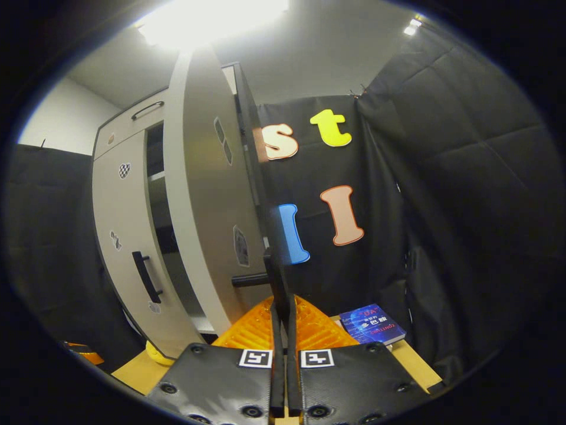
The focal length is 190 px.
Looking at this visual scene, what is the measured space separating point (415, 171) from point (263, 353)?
0.880 m

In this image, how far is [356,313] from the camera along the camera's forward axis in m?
0.627

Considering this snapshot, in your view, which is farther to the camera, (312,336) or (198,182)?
(198,182)

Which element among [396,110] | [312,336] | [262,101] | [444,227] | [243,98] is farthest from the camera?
[262,101]

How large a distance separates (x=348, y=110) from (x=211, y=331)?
52.33 inches

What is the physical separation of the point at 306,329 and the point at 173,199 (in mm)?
110

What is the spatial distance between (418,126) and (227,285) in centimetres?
83.9

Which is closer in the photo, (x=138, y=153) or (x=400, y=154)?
(x=138, y=153)

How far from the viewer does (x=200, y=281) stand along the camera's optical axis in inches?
3.61

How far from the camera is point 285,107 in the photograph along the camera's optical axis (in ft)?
3.072

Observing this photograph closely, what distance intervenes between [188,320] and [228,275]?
1.276 ft

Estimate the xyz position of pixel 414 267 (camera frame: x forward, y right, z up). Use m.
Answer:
(0.773, 0.682, -0.321)

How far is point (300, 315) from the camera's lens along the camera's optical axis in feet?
0.341

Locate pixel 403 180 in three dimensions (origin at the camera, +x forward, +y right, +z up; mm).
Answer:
(764, 577, 175)

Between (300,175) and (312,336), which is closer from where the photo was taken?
(312,336)

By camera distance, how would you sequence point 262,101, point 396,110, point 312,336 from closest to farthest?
point 312,336, point 396,110, point 262,101

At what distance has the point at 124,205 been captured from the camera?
0.347 metres

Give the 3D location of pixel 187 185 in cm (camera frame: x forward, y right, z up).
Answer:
(9.2, -5.1, 1.7)

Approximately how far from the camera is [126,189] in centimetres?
34.7

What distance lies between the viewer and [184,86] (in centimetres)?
9.0

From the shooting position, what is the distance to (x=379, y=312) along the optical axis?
0.577 meters

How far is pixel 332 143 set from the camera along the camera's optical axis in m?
0.924

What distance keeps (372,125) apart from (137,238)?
1171 mm
